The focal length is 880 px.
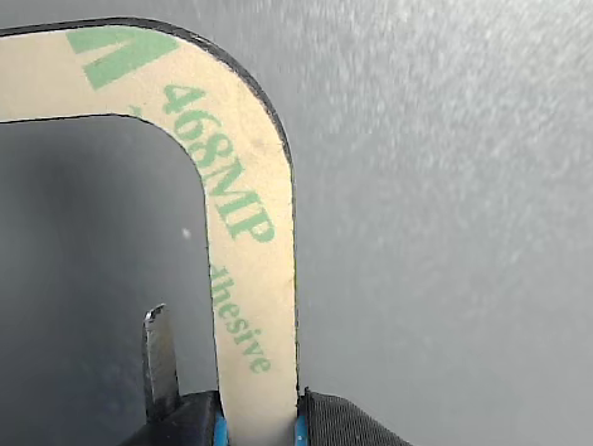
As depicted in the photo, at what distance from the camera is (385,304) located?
19.2 cm

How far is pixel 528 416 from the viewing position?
20.5cm

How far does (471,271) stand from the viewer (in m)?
0.191

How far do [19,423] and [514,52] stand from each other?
0.145 metres

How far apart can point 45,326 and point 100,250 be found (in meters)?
0.024

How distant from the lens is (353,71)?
0.172 m

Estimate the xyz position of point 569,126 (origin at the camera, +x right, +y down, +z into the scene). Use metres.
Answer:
(0.059, -0.021, 0.178)

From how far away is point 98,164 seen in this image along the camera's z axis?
17.8 centimetres

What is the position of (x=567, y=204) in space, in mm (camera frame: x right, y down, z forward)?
(60, -4, 185)

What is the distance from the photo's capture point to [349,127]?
0.177 metres

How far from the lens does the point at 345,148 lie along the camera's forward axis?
178 millimetres

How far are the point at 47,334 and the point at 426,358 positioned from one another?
8.8 centimetres

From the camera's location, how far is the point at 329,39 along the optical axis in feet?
0.555

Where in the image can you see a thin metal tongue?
(155, 354)
